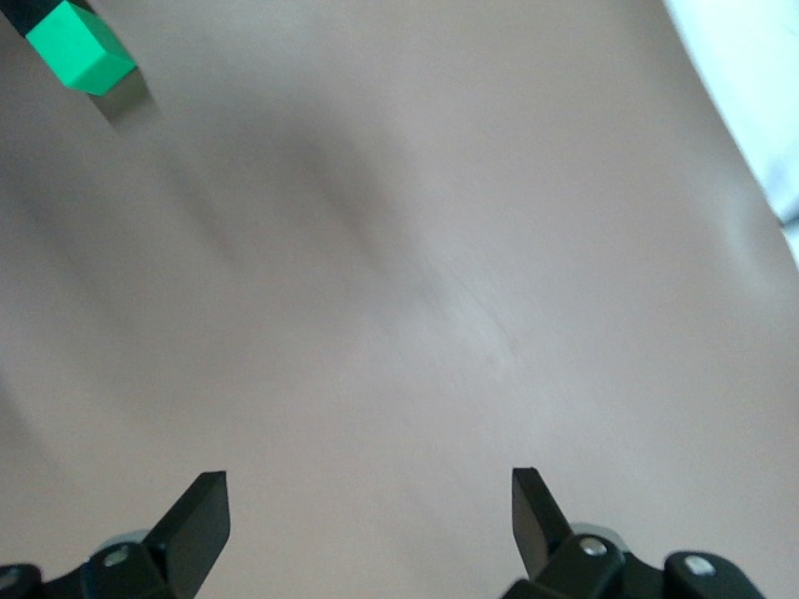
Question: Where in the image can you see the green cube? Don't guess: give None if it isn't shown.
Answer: (78, 46)

